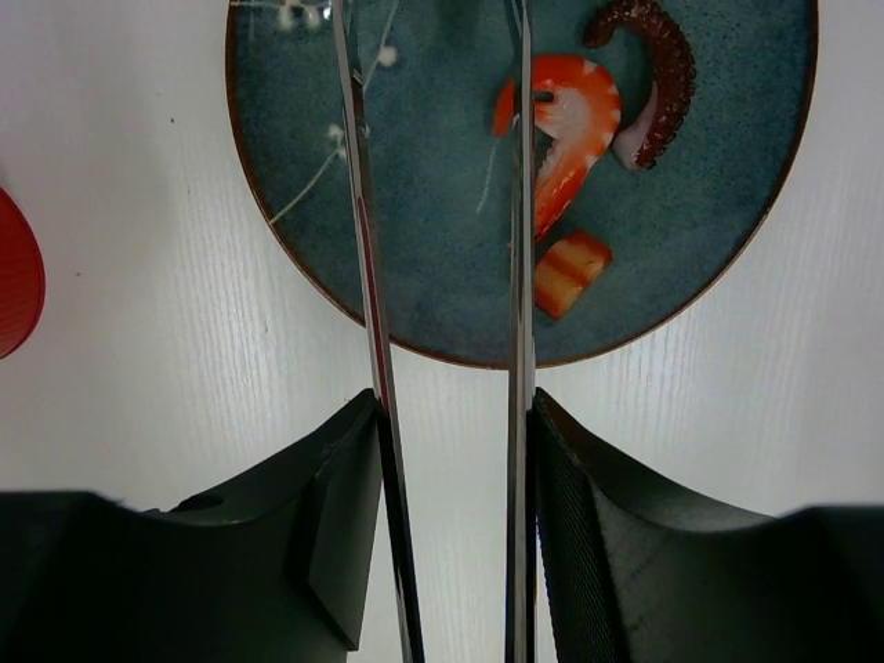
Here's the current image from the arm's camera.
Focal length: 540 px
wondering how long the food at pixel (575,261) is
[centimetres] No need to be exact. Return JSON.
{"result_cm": 3}
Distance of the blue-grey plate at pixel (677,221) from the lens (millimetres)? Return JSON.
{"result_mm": 217}
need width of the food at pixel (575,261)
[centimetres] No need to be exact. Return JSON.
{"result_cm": 2}
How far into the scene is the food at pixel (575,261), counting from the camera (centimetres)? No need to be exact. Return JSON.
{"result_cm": 21}
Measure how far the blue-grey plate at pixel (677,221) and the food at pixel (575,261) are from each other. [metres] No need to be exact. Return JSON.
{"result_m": 0.05}
